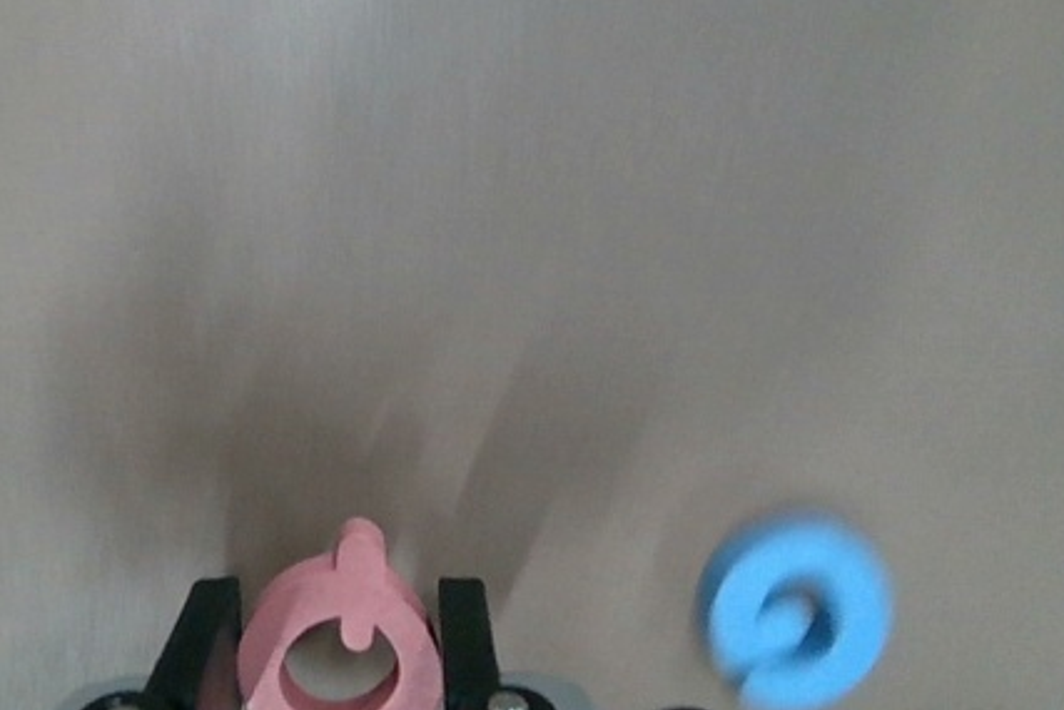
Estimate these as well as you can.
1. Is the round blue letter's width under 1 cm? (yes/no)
no
